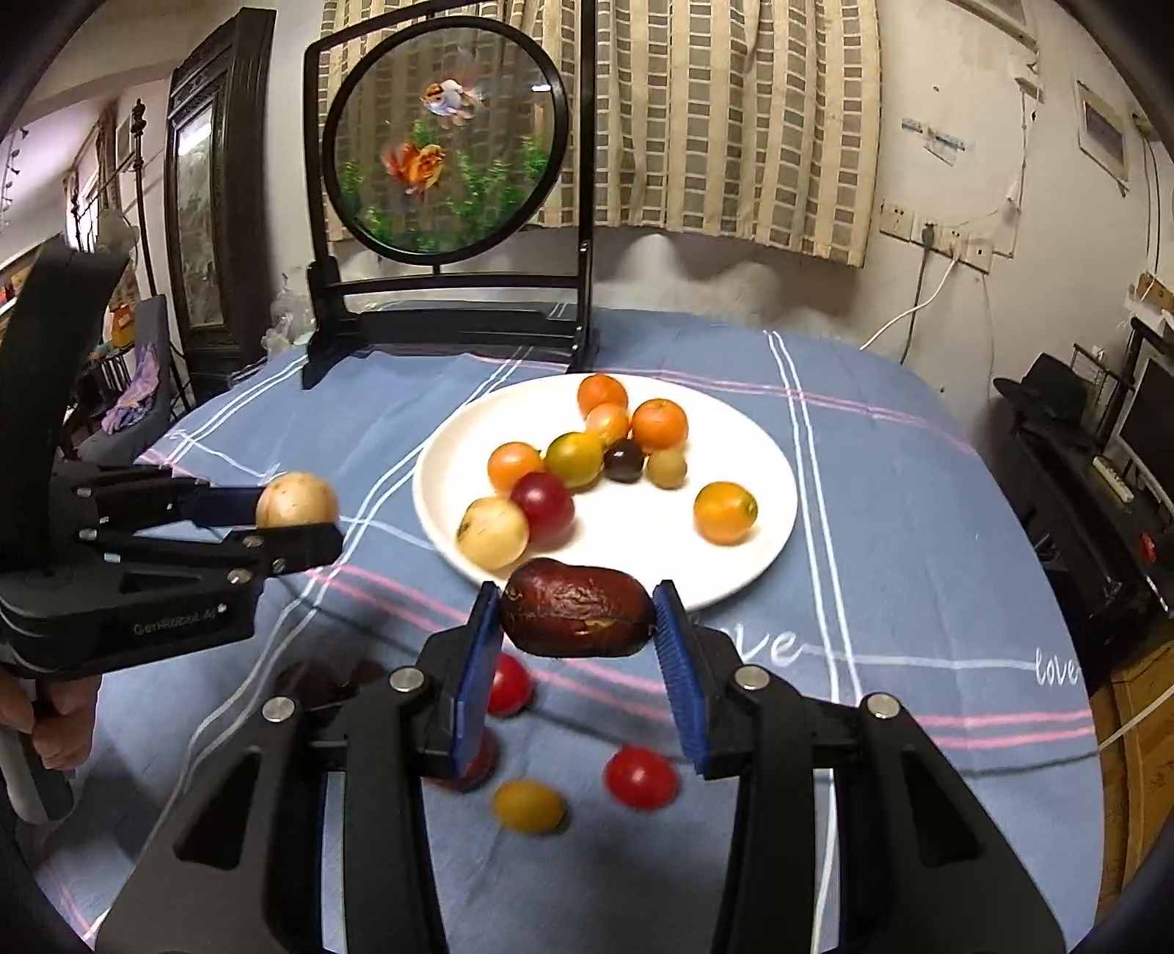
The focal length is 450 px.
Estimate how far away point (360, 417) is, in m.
0.403
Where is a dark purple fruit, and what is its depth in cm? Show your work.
Location: (560, 610)
Opposite edges: (500, 599), (652, 626)
Span in the image = √((652 − 500)² + (626 − 599)²) = 154 px
True span ≈ 3.7 cm
Distance = focal length × true span / span in the image = 450 × 3.7 / 154 = 10.8 cm
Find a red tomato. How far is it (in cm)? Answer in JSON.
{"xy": [637, 776], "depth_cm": 14.8}
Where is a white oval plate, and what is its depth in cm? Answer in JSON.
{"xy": [633, 528], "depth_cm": 28.9}
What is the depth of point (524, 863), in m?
0.133
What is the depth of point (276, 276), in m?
1.268
